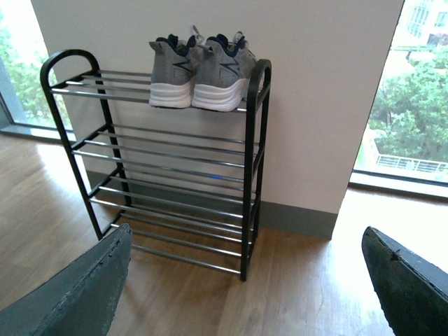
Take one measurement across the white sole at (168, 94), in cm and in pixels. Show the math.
True size ≈ 8.4 cm
Opposite edges: (150, 94), (192, 94)
Size in the image = 192 − 150 = 42 px
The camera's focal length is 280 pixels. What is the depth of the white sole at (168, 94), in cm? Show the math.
Distance from the camera = focal length × true size / size in the image = 280 × 8.4 / 42 = 56.0 cm
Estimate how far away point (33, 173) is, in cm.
130.6
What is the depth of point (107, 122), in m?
0.824
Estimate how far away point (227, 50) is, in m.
0.496
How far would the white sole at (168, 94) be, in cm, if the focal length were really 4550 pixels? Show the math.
Distance from the camera = focal length × true size / size in the image = 4550 × 8.4 / 42 = 910.0 cm
